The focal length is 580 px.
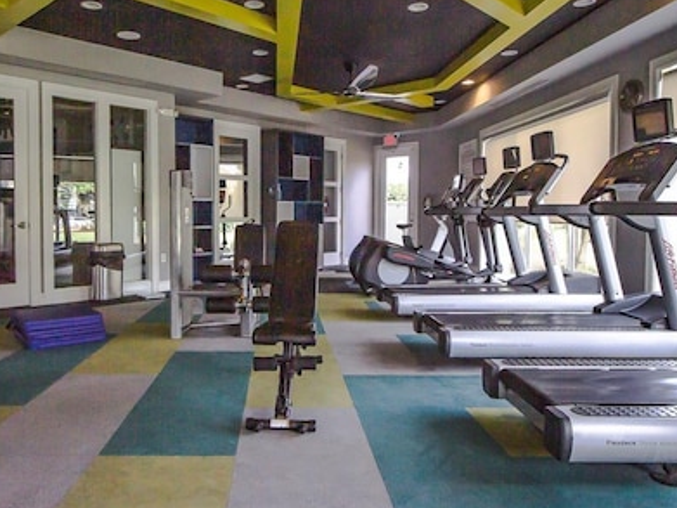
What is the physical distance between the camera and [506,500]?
90.8 inches

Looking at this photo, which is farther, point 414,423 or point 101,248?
point 101,248

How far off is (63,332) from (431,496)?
329 cm

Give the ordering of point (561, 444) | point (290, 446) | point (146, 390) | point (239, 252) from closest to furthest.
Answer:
point (561, 444) → point (290, 446) → point (146, 390) → point (239, 252)

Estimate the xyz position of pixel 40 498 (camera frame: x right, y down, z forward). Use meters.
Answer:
(-1.11, 0.91, 2.10)

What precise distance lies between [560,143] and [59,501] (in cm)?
691

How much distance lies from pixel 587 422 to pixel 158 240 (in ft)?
20.3

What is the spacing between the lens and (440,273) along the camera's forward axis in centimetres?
724

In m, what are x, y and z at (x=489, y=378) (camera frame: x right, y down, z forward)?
(0.71, 0.60, 2.93)

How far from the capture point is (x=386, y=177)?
11.5 m

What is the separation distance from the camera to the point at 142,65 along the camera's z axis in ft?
22.0

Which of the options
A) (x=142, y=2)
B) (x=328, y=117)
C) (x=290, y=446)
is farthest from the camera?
(x=328, y=117)

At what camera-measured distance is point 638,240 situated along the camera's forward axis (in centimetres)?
561

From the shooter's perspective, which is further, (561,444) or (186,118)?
(186,118)

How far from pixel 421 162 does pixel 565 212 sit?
7290mm

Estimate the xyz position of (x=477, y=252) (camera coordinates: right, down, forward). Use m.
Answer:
(2.17, -0.04, 9.61)

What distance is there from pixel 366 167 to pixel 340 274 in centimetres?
292

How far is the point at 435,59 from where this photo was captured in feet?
24.2

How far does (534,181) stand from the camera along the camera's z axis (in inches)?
199

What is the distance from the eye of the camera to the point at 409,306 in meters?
5.20

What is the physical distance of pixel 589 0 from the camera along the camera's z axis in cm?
520

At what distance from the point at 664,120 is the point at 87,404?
346 centimetres

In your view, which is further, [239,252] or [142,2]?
[239,252]
